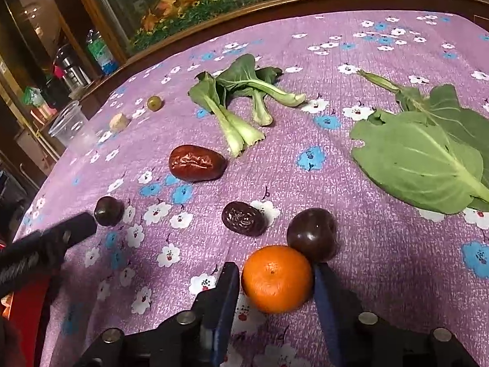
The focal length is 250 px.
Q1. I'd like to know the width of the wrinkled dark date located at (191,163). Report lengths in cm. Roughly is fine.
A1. Probably around 3 centimetres.

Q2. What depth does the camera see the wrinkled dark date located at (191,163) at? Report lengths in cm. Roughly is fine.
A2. That's 19 centimetres.

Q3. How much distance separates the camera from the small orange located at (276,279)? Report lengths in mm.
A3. Maybe 108 millimetres.

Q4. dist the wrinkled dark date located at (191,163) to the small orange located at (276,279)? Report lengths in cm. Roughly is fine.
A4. They're about 12 centimetres apart.

